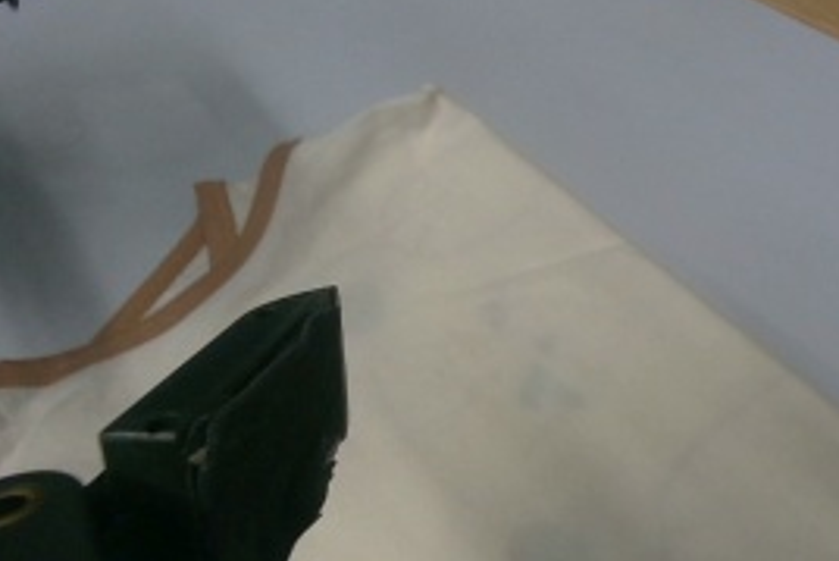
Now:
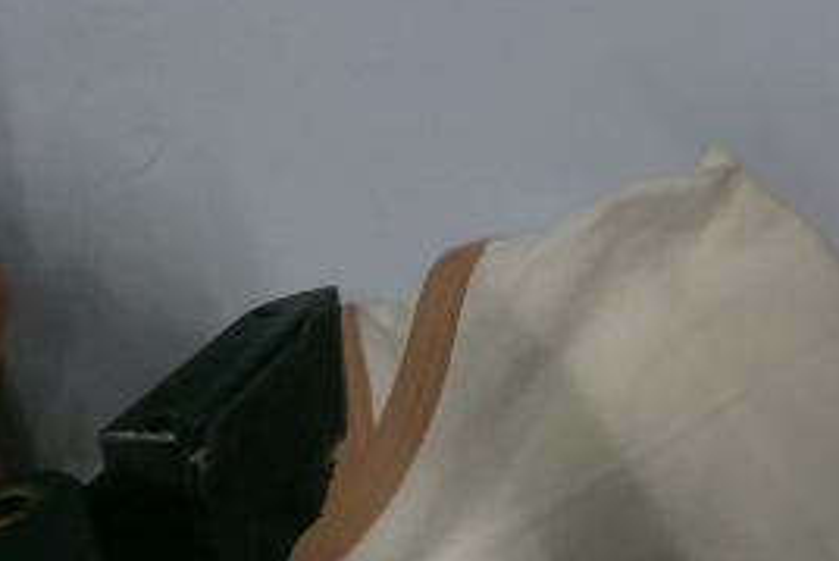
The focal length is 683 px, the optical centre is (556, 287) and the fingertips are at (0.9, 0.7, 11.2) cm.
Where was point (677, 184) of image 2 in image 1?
[406, 100]
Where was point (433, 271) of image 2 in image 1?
[267, 159]
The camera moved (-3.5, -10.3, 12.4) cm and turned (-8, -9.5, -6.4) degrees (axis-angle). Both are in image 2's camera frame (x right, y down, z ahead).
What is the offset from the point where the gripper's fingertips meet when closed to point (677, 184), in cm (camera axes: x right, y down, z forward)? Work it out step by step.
Same point in image 1: (406, 100)
Lens distortion: small
With the camera's turn undone = (406, 100) rotated by (8, 9.5, 6.4) degrees = (545, -12)
Shift in y = -12 - 184 = -196 px
Pixels from centre = -12 - 287 = -299 px
Depth = (focal length * move down - pixels from centre * move ahead) / shift = (683 * (-10.3) - (-299) * 12.4) / (-196) = (-7034.9 - (-3707.6)) / (-196) = -3327.3 / (-196) = 17.0 cm
Right of the camera = (x - centre x) * depth / focal length = (677 - 556) * 17.0 / 683 = 3.0 cm
Down from the camera = (y - centre y) * depth / focal length = (184 - 287) * 17.0 / 683 = -2.6 cm
Offset = (right, down, depth) - fingertips = (3.0, -2.6, 17.0) - (0.9, 0.7, 11.2) = (2.1, -3.3, 5.8) cm
Between the fingers? no
